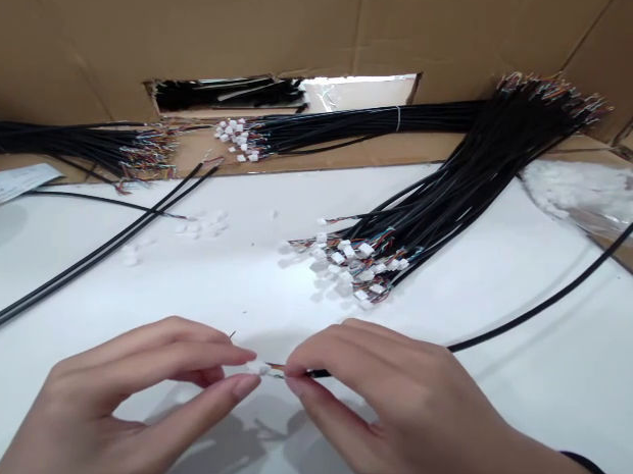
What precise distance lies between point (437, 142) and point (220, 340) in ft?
1.475

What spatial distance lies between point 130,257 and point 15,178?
226 mm

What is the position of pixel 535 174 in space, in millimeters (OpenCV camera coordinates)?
(271, -104, 404)

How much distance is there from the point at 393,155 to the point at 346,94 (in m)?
0.276

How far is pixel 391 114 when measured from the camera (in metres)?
0.457

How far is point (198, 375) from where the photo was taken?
0.185m

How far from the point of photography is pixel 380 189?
1.287ft

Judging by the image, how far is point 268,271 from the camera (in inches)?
11.70

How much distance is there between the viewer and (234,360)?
163mm

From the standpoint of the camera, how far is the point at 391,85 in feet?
2.081

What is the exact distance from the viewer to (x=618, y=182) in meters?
0.392

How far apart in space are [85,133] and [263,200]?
0.263 m

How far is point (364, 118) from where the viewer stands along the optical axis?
45.0 centimetres

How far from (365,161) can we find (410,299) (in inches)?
9.98

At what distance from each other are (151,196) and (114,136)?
0.435 feet

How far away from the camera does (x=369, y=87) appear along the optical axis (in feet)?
2.033

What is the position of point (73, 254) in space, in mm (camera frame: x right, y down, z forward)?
(-228, 22, 296)

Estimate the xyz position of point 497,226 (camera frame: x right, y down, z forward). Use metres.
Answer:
(0.192, -0.015, 0.350)
